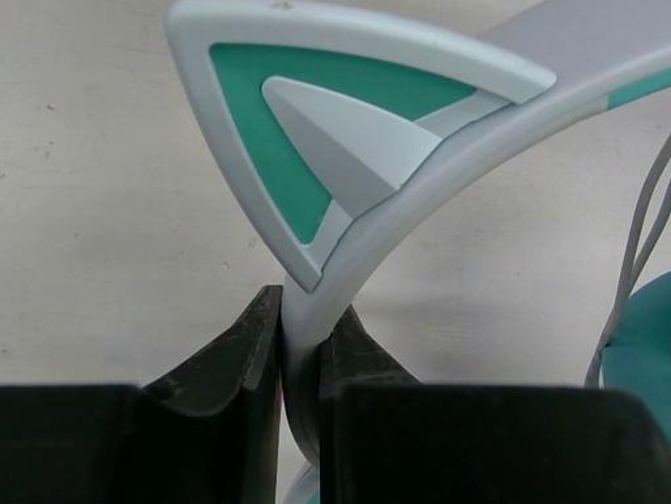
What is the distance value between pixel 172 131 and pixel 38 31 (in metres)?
0.082

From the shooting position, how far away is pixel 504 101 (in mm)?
74

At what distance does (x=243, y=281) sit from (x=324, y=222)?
0.207 m

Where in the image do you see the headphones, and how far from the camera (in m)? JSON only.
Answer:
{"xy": [571, 43], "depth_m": 0.074}

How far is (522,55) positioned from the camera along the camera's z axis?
76mm

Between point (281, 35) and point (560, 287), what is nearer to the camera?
point (281, 35)

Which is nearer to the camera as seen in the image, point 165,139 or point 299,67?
point 299,67

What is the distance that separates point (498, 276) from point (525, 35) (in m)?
0.252

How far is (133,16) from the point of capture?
263 millimetres

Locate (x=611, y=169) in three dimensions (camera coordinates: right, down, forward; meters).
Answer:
(0.174, -0.052, 0.324)

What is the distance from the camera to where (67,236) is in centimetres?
26.8

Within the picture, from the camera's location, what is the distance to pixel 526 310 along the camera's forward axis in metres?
0.322

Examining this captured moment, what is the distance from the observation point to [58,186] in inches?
10.41

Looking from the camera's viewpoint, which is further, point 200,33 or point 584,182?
point 584,182

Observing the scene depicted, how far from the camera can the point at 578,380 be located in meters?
0.334

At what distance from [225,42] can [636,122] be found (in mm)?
332

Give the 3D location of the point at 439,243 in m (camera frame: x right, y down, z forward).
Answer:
(0.062, -0.005, 0.307)

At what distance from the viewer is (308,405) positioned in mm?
112
